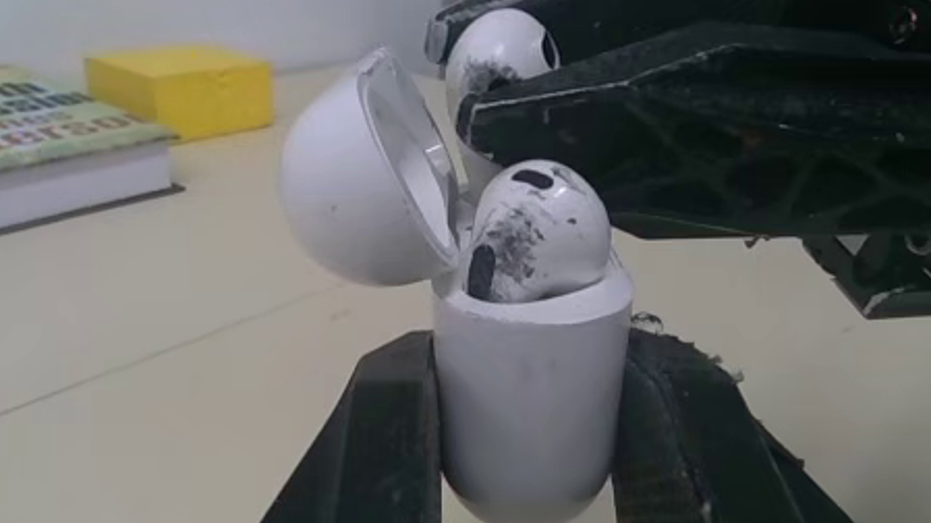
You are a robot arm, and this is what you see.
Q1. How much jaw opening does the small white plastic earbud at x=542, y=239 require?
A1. 1.3 cm

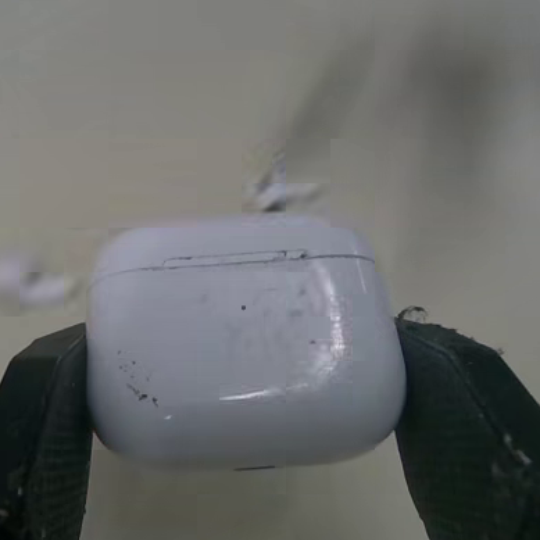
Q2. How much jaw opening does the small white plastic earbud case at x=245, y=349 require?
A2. 4.9 cm

